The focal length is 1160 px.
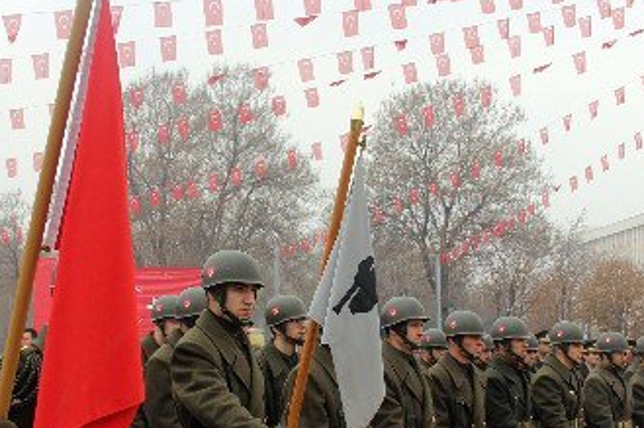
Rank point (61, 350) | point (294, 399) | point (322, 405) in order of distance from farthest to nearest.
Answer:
1. point (322, 405)
2. point (294, 399)
3. point (61, 350)

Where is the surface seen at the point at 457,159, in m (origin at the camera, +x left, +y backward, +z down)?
(-4.19, -36.48, -1.69)

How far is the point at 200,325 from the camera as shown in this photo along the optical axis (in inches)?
216

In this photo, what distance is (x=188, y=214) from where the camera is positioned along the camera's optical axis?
45062 millimetres

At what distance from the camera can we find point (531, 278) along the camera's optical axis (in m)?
41.5

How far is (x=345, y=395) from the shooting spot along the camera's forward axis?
17.6 feet

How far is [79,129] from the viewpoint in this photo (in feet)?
11.5

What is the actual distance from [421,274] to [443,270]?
9.06ft

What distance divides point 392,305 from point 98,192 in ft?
13.6

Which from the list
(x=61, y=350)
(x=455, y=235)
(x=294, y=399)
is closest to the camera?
(x=61, y=350)

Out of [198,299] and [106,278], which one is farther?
[198,299]

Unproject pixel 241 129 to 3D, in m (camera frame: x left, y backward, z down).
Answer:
(2.97, -43.29, -3.09)

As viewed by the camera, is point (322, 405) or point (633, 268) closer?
point (322, 405)

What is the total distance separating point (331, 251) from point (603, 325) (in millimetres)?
35879

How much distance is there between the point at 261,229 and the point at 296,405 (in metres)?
42.4

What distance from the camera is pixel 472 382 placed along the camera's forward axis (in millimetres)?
7996

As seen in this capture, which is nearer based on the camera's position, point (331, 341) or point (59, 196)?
point (59, 196)

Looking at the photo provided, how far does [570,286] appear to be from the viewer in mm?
41240

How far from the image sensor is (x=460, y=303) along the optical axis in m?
44.2

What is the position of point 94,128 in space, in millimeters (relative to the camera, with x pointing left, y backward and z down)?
(667, -3437, -252)

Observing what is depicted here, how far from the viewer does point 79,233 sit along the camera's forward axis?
3.40 metres

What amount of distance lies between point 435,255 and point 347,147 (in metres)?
35.3

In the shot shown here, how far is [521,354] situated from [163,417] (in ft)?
10.2
